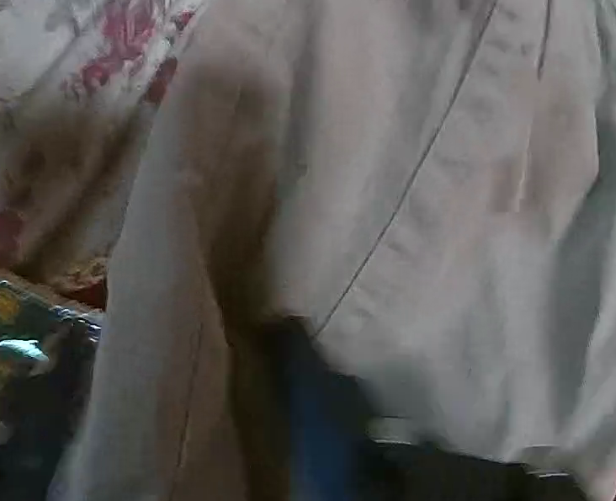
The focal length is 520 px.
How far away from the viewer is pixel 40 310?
14.0cm

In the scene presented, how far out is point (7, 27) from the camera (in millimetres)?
117

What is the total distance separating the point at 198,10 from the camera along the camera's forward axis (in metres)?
0.158

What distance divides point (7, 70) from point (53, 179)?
42 mm

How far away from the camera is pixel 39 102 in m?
0.137

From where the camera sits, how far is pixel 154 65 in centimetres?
15.6

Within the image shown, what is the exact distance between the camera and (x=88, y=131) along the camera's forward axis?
0.503 ft

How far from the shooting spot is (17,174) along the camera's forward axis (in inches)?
5.71

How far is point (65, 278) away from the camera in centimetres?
16.2

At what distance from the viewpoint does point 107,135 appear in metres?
0.158

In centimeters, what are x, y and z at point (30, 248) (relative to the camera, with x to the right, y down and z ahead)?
(-9.3, 0.1, 15.7)

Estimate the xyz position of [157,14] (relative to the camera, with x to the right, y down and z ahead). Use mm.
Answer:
(-45, -75, 148)

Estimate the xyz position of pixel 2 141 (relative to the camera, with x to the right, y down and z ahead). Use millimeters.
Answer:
(-91, -33, 135)
